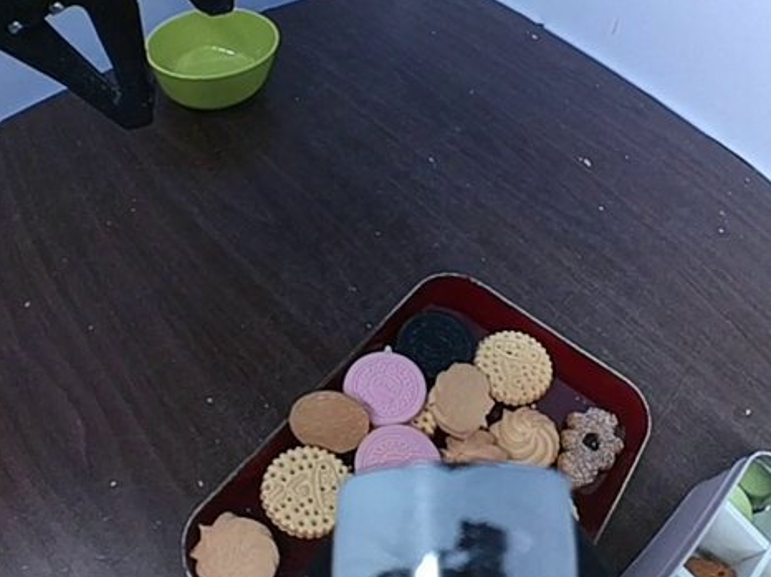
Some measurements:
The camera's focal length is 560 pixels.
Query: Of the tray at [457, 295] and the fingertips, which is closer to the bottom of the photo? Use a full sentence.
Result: The fingertips are closer to the bottom edge than the tray at [457, 295].
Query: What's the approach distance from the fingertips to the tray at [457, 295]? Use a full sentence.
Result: Depth-wise, along the approach, the tray at [457, 295] lies in front of the fingers by 241 mm.
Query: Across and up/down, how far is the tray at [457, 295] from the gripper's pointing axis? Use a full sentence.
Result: To center the tray at [457, 295] on the tool axis, the gripper moves 3 mm right and 93 mm down.
